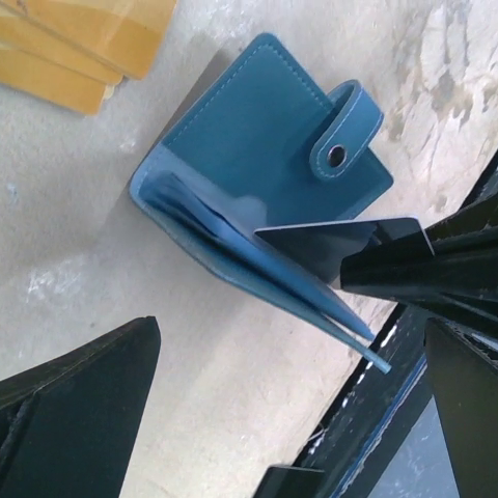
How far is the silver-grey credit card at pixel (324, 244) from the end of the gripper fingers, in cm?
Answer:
3.8cm.
